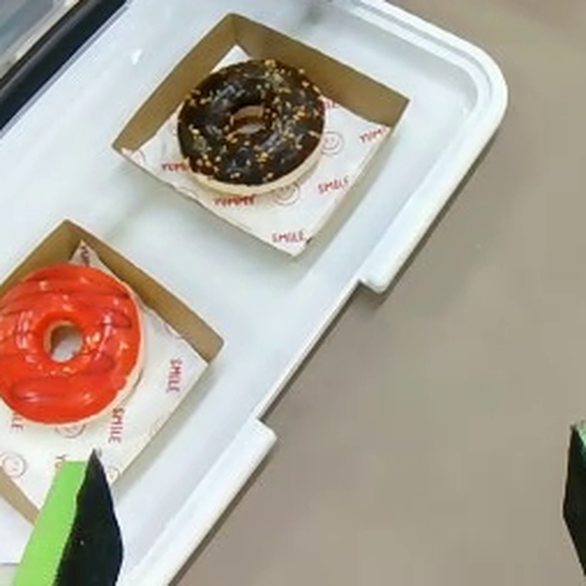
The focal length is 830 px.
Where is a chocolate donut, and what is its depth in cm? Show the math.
Pixel: (252, 123)
Edges: (178, 126), (324, 126)
Size in pixels = 324 − 178 = 146 px
Physical size ≈ 9.1 cm
Depth = focal length × physical size / size in pixels = 830 × 9.1 / 146 = 51.7 cm
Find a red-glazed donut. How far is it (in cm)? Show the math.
Pixel: (51, 391)
Edges: (63, 266), (63, 423)
Size in pixels = 423 − 266 = 157 px
Physical size ≈ 9.0 cm
Depth = focal length × physical size / size in pixels = 830 × 9.0 / 157 = 47.6 cm
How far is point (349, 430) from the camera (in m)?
0.46
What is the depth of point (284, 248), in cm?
48.9
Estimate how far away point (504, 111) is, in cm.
54.9
